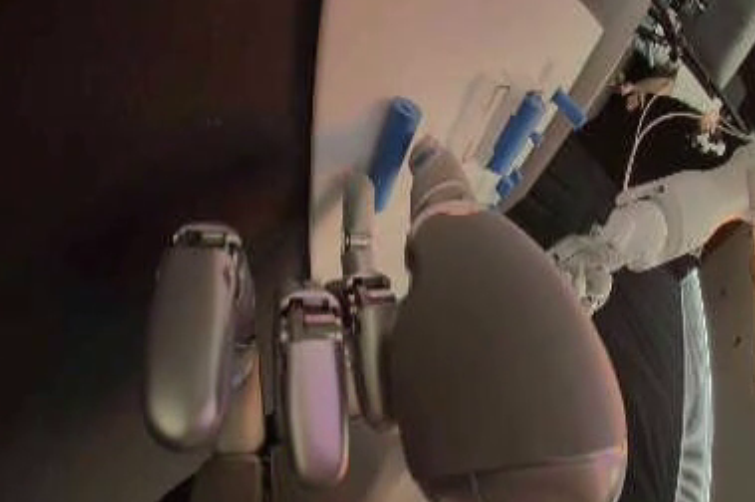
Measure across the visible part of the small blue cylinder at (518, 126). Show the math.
True size ≈ 6.1 cm
Edge pixels: (493, 169), (539, 94)
Size in pixels = √((539 − 493)² + (169 − 94)²) = 88 px
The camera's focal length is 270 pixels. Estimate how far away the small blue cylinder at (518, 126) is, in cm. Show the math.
Distance = focal length × true size / size in pixels = 270 × 6.1 / 88 = 18.7 cm
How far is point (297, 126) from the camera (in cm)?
9.6
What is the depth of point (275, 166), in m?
0.100
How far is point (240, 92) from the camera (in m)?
0.071
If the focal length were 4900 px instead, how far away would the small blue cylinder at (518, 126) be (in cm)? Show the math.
Distance = focal length × true size / size in pixels = 4900 × 6.1 / 88 = 339.7 cm
